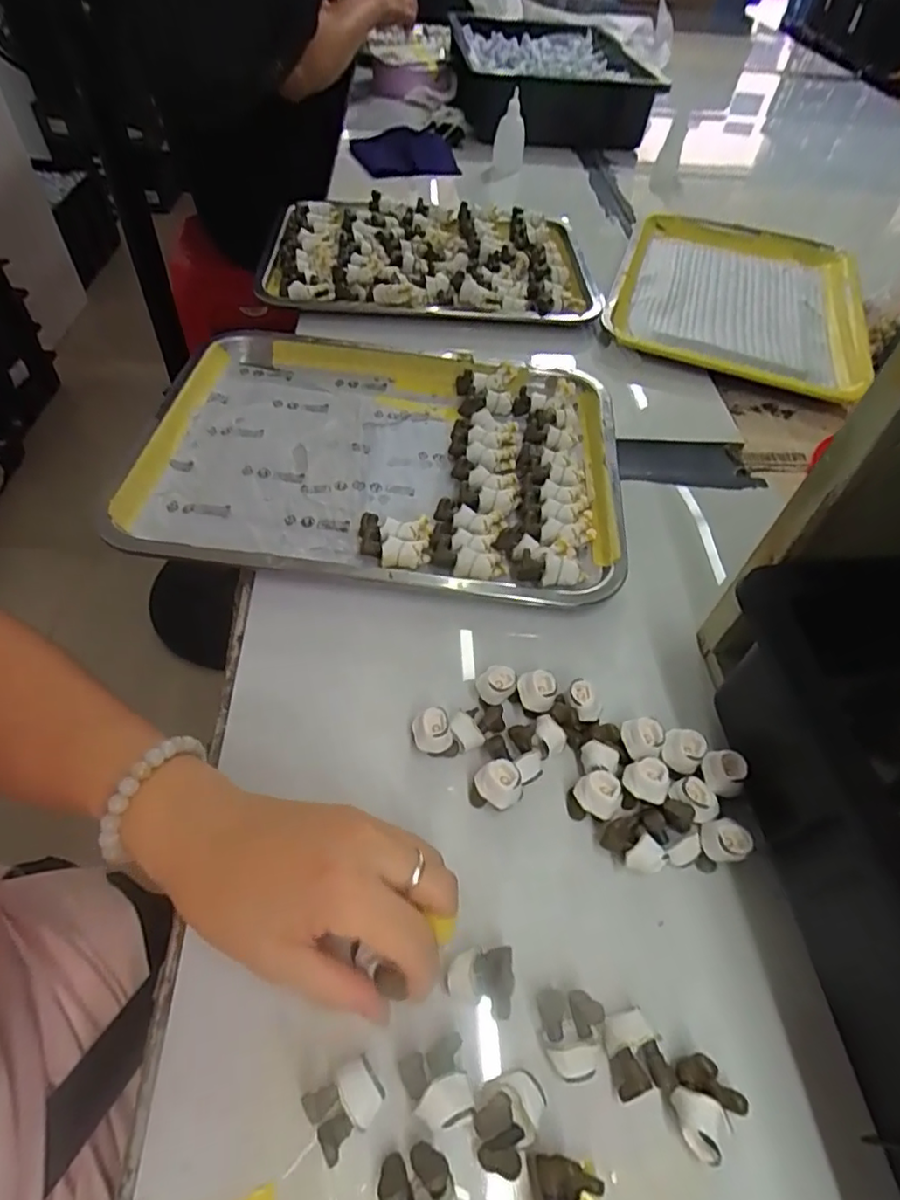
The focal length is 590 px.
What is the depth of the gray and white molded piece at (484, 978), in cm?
25.3
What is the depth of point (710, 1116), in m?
0.223
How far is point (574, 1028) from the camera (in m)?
0.232
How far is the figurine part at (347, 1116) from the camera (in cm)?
22.6
